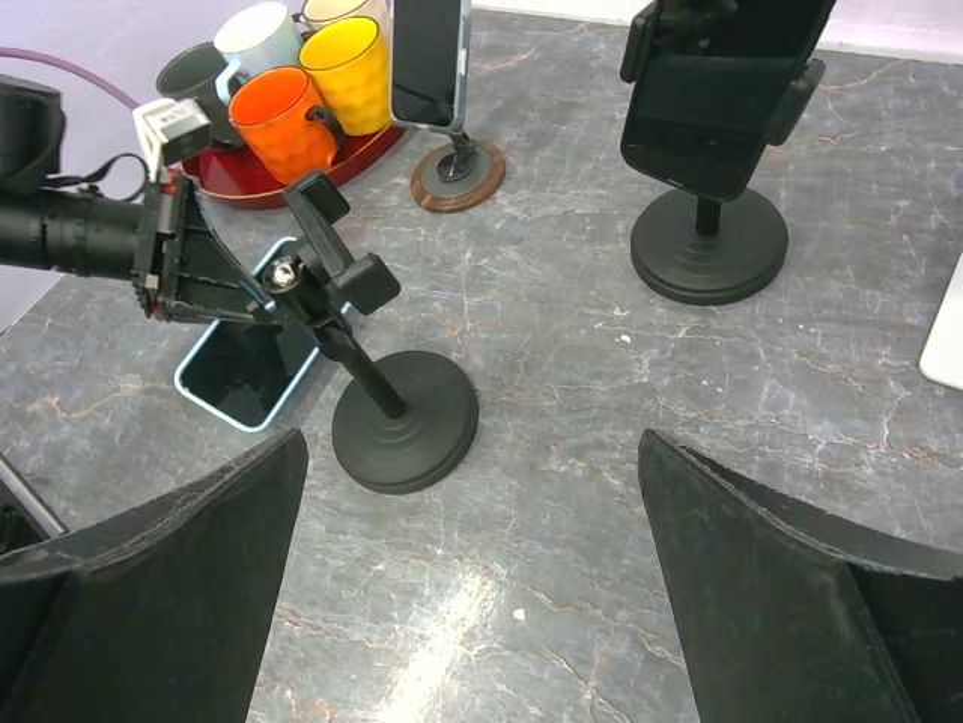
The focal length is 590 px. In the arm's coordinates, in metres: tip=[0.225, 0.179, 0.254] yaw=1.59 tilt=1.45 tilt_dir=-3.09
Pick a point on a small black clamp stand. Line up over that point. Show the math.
Small black clamp stand: pixel (407, 414)
Where the gripper would land: (583, 615)
Error right in the picture ~ -0.108 m
Error up in the picture ~ 0.136 m
Picture right, in the arm's axes = (cos(yaw), sin(yaw)) = (cos(1.59), sin(1.59)) = (-0.019, 1.000)
Picture up, in the arm's axes = (-sin(yaw), cos(yaw)) = (-1.000, -0.019)
Move = error right * picture right + error up * picture up = -0.108 * (-0.019, 1.000) + 0.136 * (-1.000, -0.019) = (-0.134, -0.111) m
Goal = tip + move = (0.225, 0.179) + (-0.134, -0.111) = (0.091, 0.068) m
Distance to move = sqrt((-0.134)**2 + (-0.111)**2) = 0.174 m
Lined up before the move (within 0.02 m)? 0.174 >= 0.02, so no
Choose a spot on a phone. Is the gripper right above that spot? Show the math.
Phone: pixel (429, 29)
Where the gripper would land: (583, 615)
Error right in the picture ~ -0.062 m
Error up in the picture ~ 0.415 m
Picture right, in the arm's axes = (cos(yaw), sin(yaw)) = (cos(1.59), sin(1.59)) = (-0.019, 1.000)
Picture up, in the arm's axes = (-sin(yaw), cos(yaw)) = (-1.000, -0.019)
Move = error right * picture right + error up * picture up = -0.062 * (-0.019, 1.000) + 0.415 * (-1.000, -0.019) = (-0.414, -0.070) m
Goal = tip + move = (0.225, 0.179) + (-0.414, -0.070) = (-0.189, 0.109) m
Distance to move = sqrt((-0.414)**2 + (-0.070)**2) = 0.420 m
Lined up (within 0.02 m)? 0.420 >= 0.02, so no
